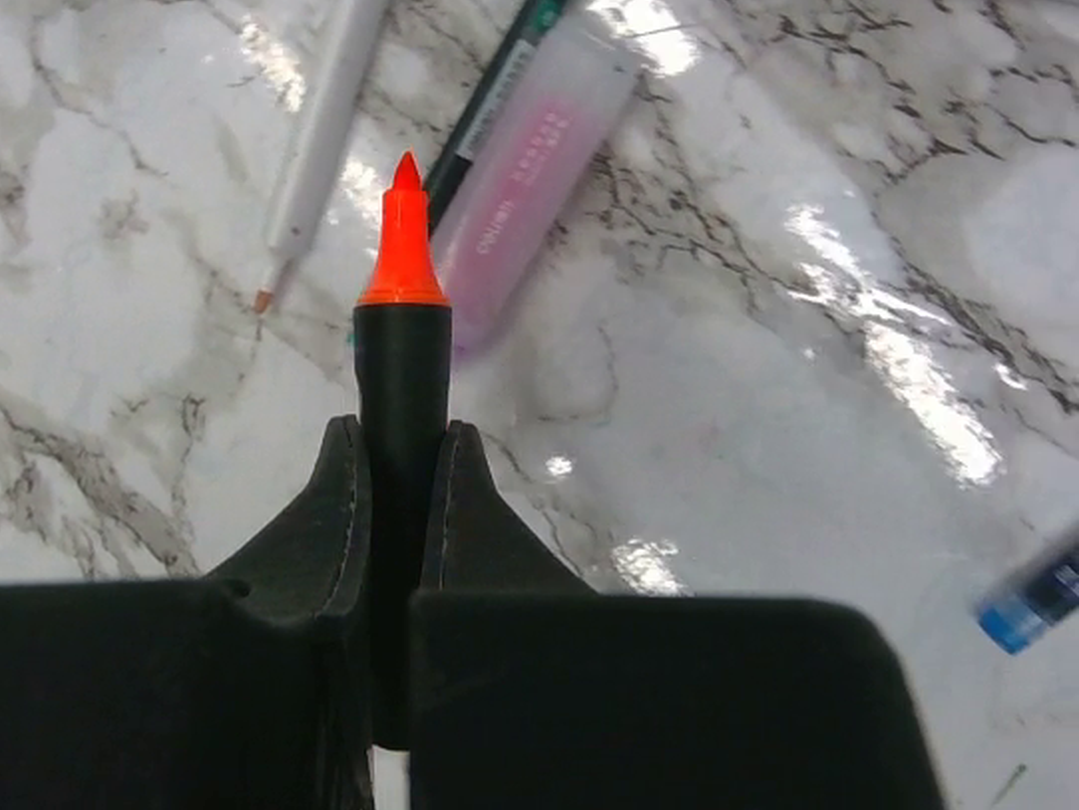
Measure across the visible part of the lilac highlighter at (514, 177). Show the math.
True size ~ 2.2 cm
Opposite edges: (479, 157), (561, 206)
Size in the image = sqrt((561 - 479)**2 + (206 - 157)**2) = 96 px
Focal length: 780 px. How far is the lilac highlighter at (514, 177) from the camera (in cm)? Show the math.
Depth = focal length * true size / size in the image = 780 * 2.2 / 96 = 17.9 cm
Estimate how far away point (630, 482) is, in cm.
19.9
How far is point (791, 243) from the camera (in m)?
0.18
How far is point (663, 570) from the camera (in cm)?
20.0
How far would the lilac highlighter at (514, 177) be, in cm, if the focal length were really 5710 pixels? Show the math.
Depth = focal length * true size / size in the image = 5710 * 2.2 / 96 = 130.9 cm
